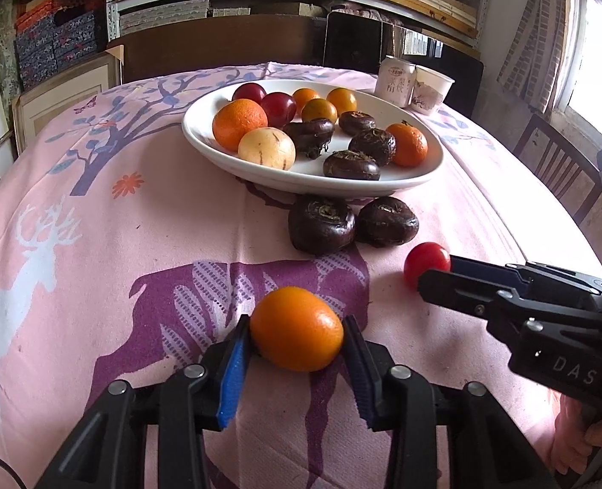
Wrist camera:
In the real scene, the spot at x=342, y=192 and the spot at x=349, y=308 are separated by 0.07 meters, point to point.
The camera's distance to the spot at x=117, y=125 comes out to 0.27 meters.
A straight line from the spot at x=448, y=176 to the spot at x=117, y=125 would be 0.42 meters long.
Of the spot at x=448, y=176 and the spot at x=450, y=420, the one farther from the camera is the spot at x=448, y=176.
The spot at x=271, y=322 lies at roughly 0.10 meters from the camera.
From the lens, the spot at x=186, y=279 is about 0.14 meters away.
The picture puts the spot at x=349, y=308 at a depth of 0.14 meters.
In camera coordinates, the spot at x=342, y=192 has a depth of 0.16 meters.
